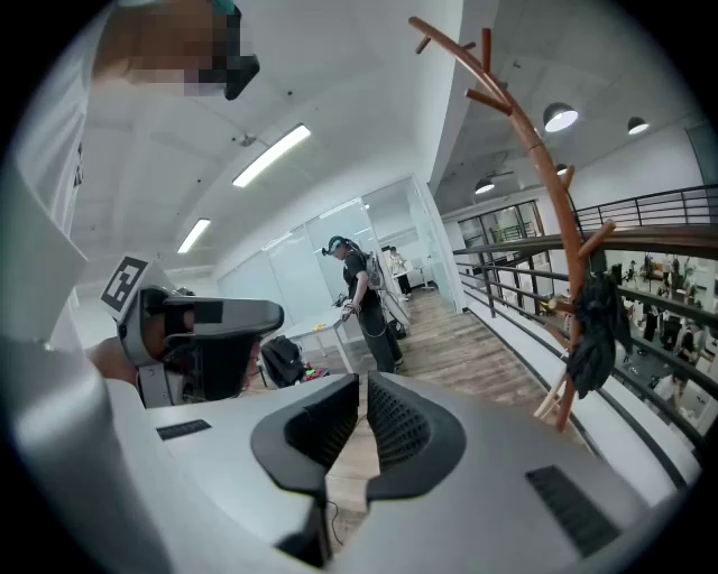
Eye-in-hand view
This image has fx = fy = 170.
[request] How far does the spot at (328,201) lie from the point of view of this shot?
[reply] Approximately 305.6 centimeters.
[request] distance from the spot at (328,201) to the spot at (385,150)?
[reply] I get 145.3 centimeters.
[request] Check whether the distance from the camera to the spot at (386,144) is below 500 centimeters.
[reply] Yep.
